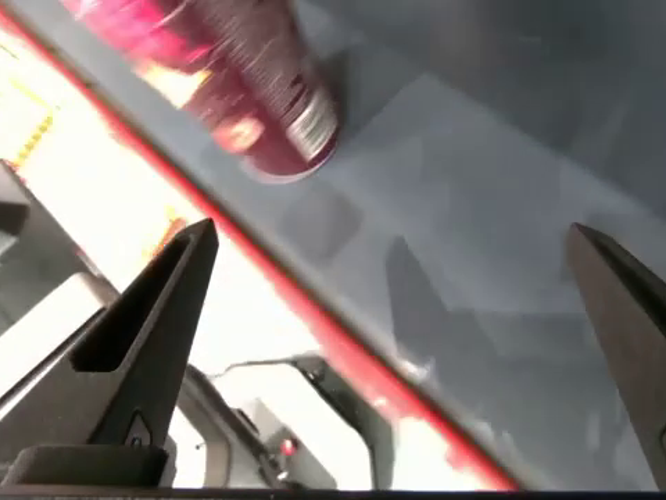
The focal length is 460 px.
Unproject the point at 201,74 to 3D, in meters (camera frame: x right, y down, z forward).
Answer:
(-0.049, -0.066, 0.174)

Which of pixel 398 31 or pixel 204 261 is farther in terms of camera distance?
pixel 398 31

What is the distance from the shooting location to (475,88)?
0.842ft

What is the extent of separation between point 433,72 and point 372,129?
50mm

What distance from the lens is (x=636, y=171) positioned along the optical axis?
21.9 centimetres

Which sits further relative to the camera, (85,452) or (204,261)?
(204,261)

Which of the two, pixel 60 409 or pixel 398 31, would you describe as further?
pixel 398 31

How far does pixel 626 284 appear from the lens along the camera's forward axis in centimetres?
9.0

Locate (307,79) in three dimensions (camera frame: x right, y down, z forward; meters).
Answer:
(-0.012, -0.080, 0.214)

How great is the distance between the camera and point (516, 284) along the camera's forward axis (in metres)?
0.223

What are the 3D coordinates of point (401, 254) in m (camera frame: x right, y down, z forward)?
(0.038, 0.003, 0.246)

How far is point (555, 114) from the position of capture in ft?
0.784

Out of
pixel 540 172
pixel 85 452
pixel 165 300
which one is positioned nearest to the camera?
pixel 85 452

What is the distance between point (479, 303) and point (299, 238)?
4.28 inches

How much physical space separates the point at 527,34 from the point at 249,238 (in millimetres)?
203

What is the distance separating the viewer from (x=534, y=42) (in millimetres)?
251

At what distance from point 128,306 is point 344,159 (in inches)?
7.83

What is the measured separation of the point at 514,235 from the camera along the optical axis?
0.229 meters

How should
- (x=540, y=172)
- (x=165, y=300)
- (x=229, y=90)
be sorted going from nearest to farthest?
(x=165, y=300) < (x=229, y=90) < (x=540, y=172)

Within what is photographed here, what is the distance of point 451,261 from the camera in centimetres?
23.7

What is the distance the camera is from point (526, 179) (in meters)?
0.235

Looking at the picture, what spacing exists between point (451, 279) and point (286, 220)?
10.4cm

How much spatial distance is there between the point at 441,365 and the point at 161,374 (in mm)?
168
